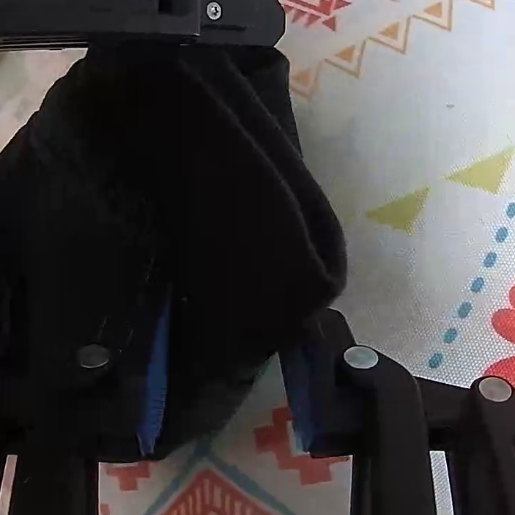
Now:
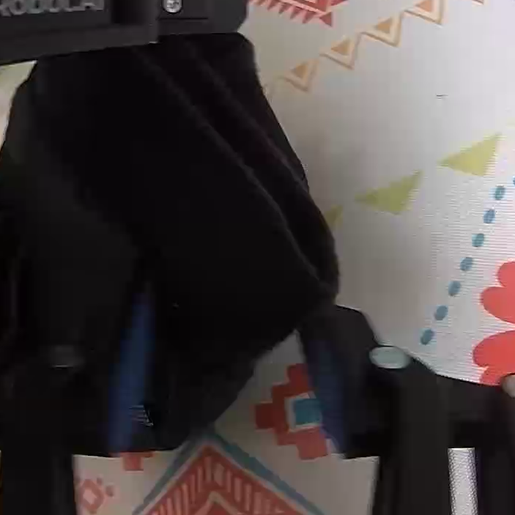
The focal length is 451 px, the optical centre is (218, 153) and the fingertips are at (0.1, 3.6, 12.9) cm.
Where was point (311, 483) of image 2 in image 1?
[313, 508]
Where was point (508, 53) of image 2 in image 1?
out of view
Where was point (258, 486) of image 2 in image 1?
[258, 510]
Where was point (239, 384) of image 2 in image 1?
[238, 399]
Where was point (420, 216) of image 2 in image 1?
[429, 233]
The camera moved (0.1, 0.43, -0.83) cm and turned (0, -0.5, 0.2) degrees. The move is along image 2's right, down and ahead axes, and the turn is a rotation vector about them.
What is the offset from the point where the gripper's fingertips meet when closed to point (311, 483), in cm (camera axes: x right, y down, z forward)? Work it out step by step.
Match in image 1: (313, 508)
Lens distortion: too large to triangulate
Depth by eye ≈ 11.2 cm
Right of the camera ≈ 2.9 cm
Down from the camera ≈ 10.4 cm
Offset = (right, down, depth) − fingertips = (2.9, 10.4, 11.2) − (0.1, 3.6, 12.9) = (2.8, 6.8, -1.7) cm
If I closed now, would that point be between the fingertips? no
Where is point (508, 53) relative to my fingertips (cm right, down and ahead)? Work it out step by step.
Match in image 1: out of view, so can't triangulate
Depth by eye ≈ 13.8 cm
Right of the camera ≈ 10.6 cm
Down from the camera ≈ -3.7 cm
Offset = (right, down, depth) − fingertips = (10.6, -3.7, 13.8) − (0.1, 3.6, 12.9) = (10.5, -7.3, 0.9) cm
If I closed now, would that point be between the fingertips? no
